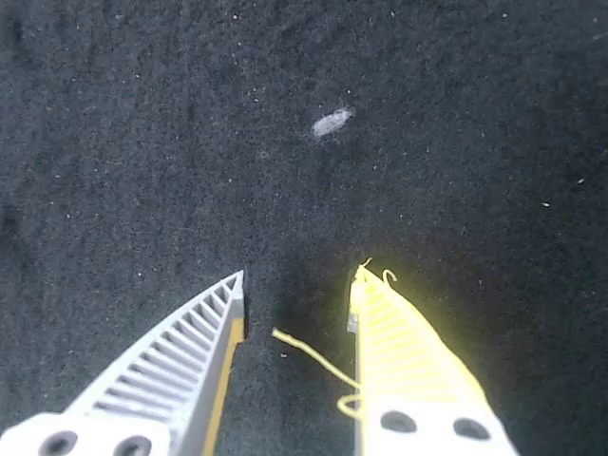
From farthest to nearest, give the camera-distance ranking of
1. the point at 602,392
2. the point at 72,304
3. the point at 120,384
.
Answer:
the point at 72,304 → the point at 602,392 → the point at 120,384

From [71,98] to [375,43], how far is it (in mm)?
112

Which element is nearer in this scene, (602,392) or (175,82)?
(602,392)

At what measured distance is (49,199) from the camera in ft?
0.520

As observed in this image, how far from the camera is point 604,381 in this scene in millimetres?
122

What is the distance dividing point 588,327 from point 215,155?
12.6 centimetres

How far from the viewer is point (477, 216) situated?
0.437 feet

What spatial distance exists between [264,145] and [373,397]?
9.1 centimetres

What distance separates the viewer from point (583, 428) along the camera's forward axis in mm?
121

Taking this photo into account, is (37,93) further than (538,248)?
Yes

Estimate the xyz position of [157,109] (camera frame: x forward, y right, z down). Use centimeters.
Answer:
(15.4, -4.8, -4.0)

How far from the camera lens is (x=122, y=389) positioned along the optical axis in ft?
0.256

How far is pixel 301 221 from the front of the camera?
0.142 m

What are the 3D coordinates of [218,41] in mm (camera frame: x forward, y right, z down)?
(153, -26, -63)

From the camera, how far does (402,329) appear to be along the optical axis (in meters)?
0.101

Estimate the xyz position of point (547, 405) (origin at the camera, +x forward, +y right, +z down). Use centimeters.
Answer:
(12.4, 7.3, 5.2)

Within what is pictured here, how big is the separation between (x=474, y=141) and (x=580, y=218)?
38 mm

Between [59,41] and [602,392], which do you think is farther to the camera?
[59,41]

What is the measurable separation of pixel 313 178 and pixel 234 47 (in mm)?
55

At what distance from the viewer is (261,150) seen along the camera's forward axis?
0.481 feet

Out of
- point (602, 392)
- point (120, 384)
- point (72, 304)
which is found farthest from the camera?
point (72, 304)

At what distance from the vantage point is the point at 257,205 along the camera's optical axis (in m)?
0.145
